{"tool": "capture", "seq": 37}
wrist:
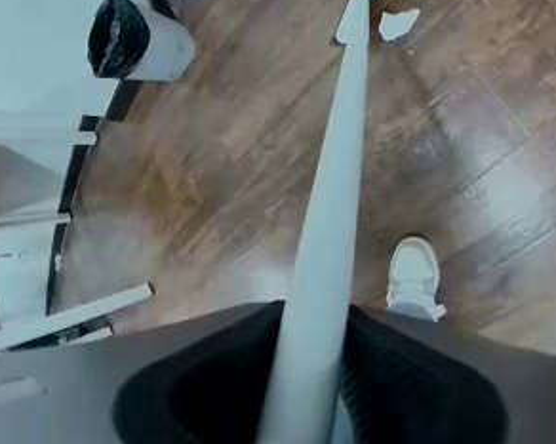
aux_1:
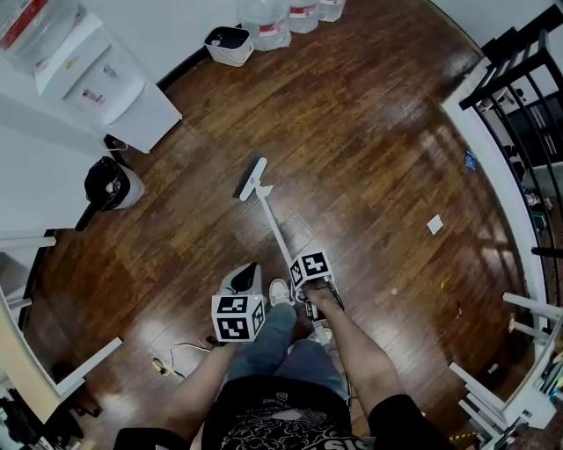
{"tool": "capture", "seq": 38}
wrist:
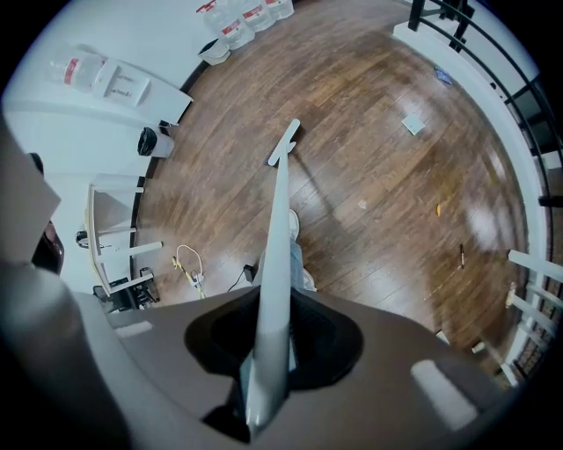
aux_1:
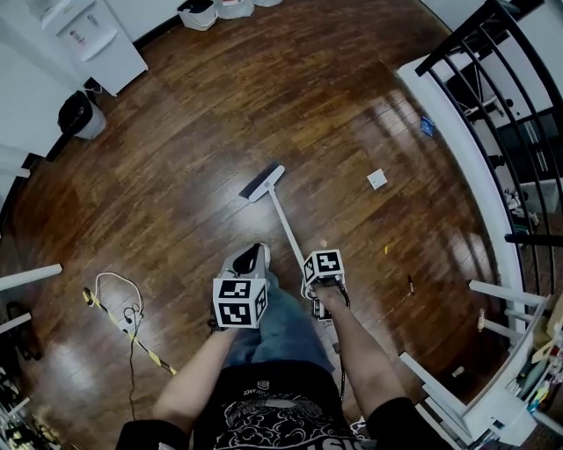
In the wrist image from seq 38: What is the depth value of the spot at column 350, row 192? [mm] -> That's 510 millimeters.
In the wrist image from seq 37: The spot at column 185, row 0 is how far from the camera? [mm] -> About 857 millimeters.
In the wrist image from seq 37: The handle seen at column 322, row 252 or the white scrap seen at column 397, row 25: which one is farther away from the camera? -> The white scrap is further.
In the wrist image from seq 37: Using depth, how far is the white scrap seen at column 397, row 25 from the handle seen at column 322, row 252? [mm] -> Around 597 millimeters, point to point.
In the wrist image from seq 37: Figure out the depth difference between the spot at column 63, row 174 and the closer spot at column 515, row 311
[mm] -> Around 1184 millimeters, I think.
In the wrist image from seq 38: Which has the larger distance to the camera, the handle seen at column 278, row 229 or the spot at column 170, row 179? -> The spot at column 170, row 179 is the farther one.
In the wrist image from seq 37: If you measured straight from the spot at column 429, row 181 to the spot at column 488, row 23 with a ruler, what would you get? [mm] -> 338 millimeters
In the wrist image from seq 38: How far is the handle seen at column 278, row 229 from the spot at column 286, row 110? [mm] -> Looks like 731 millimeters.
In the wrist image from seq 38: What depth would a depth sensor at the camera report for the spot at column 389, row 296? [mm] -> 472 millimeters from the camera.
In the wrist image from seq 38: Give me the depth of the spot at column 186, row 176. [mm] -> The depth is 891 millimeters.
